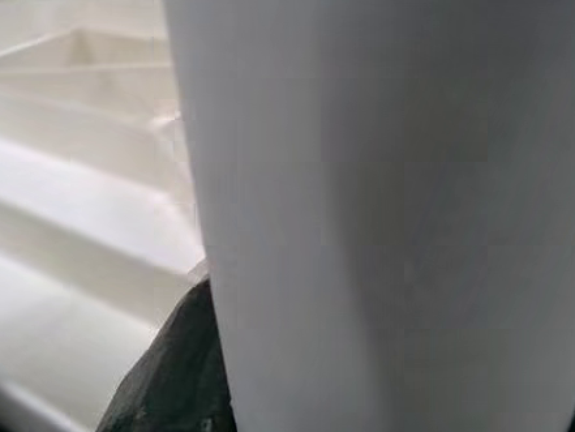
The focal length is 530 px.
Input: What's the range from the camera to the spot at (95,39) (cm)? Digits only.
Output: 35.9
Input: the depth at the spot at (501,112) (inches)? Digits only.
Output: 1.7
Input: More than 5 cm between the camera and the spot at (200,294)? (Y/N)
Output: Y.
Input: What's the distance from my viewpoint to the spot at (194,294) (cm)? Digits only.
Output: 7.0
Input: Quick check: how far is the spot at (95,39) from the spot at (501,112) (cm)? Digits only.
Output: 36.4
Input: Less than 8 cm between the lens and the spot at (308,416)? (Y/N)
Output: Y.
